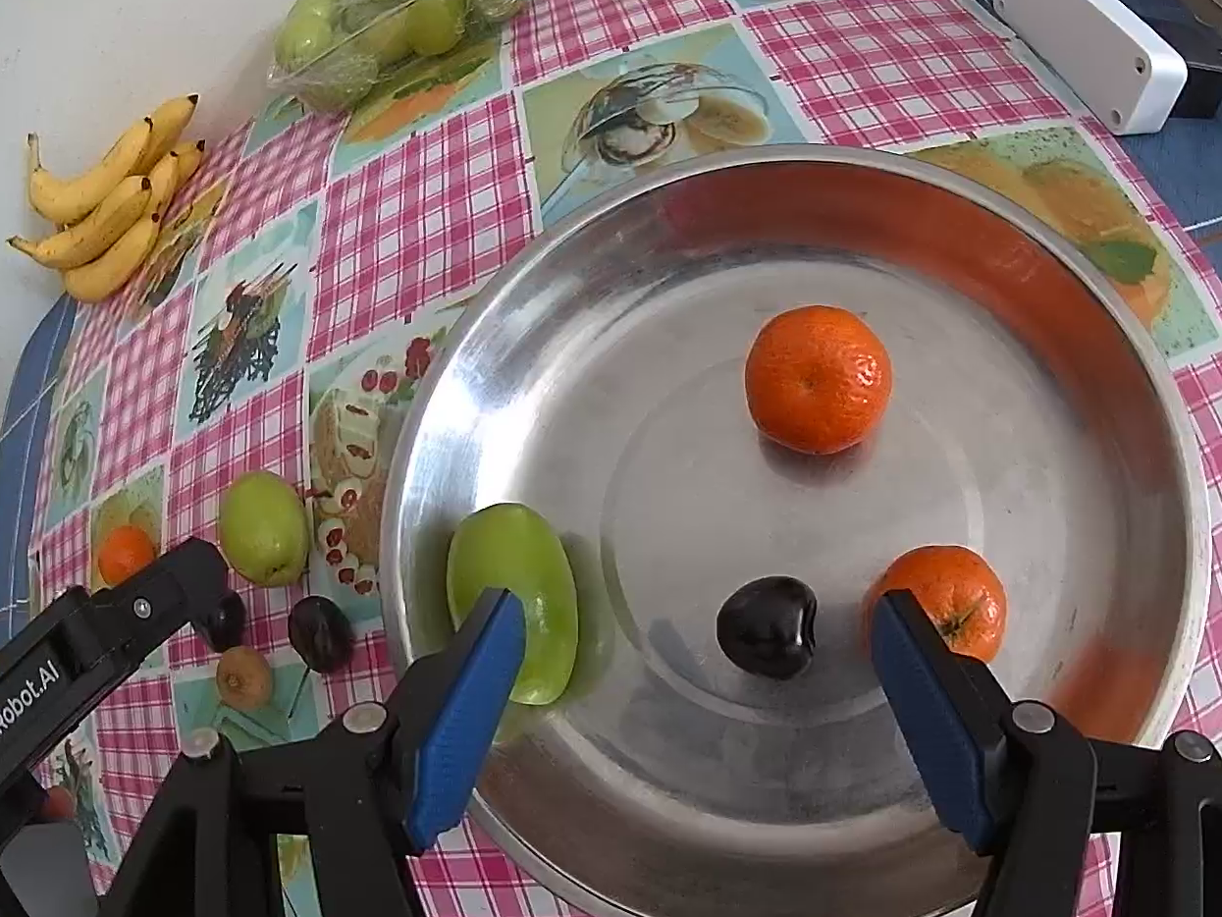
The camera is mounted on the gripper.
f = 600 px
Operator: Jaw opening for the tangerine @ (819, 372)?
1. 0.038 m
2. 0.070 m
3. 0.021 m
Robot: 1
